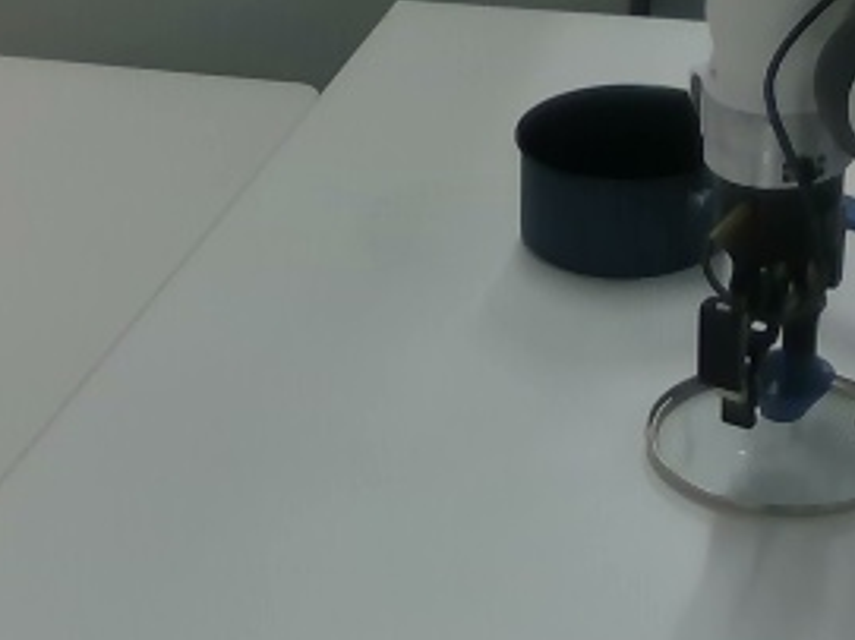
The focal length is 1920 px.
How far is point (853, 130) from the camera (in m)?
0.97
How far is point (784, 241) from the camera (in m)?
1.12
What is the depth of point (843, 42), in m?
0.96
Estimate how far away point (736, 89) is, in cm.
107.2
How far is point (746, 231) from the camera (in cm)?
113.0
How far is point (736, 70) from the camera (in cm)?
106.8
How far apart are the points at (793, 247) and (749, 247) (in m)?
0.03
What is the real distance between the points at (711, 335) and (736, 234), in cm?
6.1
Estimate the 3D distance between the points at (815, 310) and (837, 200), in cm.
12.4
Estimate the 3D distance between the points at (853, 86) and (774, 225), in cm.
17.2
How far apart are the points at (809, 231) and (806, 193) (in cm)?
2.4
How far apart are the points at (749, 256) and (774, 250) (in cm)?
1.6
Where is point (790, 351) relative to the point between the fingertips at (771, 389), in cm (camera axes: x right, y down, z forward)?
1.8, -2.6, 2.2
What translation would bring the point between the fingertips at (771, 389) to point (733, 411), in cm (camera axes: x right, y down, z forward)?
-3.4, 1.7, -4.0
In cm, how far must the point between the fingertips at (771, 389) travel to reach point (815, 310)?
5.8
